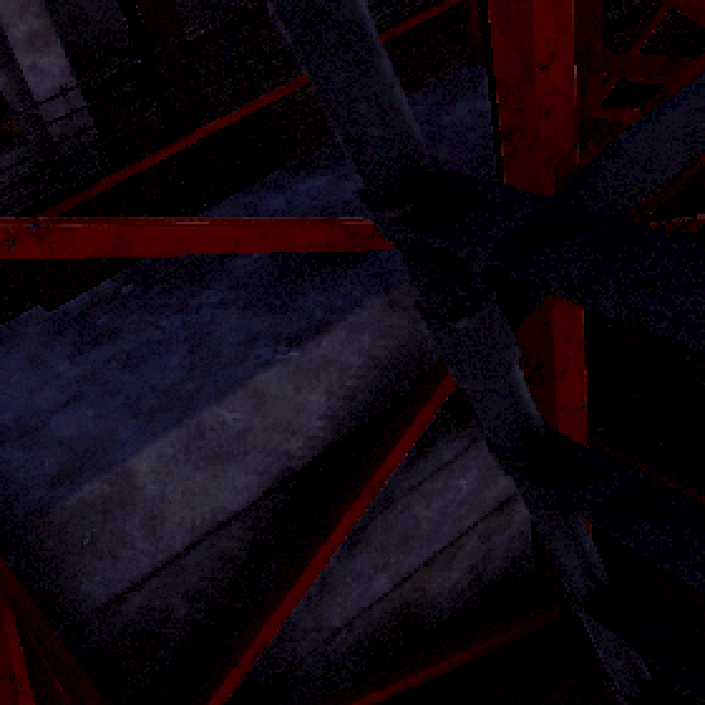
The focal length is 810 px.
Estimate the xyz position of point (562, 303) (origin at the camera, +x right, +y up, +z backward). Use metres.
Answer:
(0.78, 0.18, -3.28)

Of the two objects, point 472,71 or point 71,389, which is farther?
point 472,71

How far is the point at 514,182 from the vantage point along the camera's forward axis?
3.03 meters

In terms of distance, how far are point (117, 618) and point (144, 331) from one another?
3.65 ft

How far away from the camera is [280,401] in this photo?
2905 mm

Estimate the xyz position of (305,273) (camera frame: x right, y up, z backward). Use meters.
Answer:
(-0.21, 0.31, -3.27)

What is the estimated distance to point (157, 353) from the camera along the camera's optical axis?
119 inches

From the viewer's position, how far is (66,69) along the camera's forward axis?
32.6 feet

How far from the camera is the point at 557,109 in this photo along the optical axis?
2.82 m

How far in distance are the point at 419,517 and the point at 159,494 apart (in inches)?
55.9

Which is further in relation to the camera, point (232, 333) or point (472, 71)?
point (472, 71)

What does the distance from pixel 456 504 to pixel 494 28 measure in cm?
211

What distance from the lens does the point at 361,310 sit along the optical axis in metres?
2.99

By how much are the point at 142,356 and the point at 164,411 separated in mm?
387

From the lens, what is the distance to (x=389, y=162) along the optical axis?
514 mm

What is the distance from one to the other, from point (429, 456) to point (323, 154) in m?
1.62

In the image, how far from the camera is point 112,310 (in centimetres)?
335

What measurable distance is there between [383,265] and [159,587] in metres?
1.49

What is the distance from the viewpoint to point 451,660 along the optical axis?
13.0ft

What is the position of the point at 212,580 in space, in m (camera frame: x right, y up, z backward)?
(-0.56, -0.88, -3.04)
